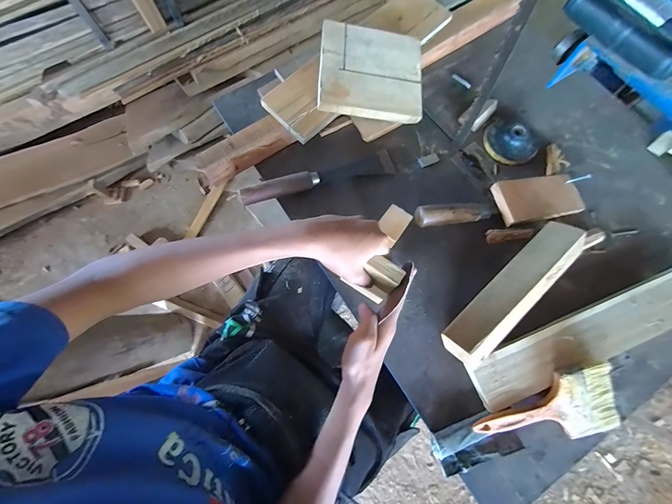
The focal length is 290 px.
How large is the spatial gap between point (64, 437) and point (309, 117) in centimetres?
48.1

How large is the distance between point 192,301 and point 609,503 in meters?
1.691

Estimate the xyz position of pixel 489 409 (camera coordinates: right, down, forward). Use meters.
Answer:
(0.200, 0.205, 0.375)

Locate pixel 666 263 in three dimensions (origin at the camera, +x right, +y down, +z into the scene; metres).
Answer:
(0.516, 0.018, 0.450)

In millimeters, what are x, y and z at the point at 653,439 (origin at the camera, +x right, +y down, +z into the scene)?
(1184, 698, 1076)

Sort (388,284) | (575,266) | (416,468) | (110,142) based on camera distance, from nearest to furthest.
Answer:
(388,284), (575,266), (416,468), (110,142)

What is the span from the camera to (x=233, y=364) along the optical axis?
1.270 ft

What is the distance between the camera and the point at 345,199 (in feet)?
1.599

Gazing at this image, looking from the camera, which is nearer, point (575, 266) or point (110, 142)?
point (575, 266)

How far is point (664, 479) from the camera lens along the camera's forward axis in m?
1.043

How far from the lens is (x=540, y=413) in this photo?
0.372m

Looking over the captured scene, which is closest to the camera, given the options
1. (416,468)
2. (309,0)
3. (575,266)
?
(575,266)

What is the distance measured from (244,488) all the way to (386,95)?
57.2cm

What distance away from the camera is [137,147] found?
121.1cm

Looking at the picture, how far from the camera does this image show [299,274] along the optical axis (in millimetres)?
468

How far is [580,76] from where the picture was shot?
1.822ft

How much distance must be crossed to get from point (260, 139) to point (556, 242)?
1.591ft

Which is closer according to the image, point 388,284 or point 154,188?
point 388,284

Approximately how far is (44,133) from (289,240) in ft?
5.752

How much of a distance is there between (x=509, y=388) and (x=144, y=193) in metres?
1.560

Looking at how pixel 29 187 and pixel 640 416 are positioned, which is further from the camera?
pixel 29 187

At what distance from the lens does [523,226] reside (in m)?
0.454

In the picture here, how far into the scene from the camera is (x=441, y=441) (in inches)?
14.70
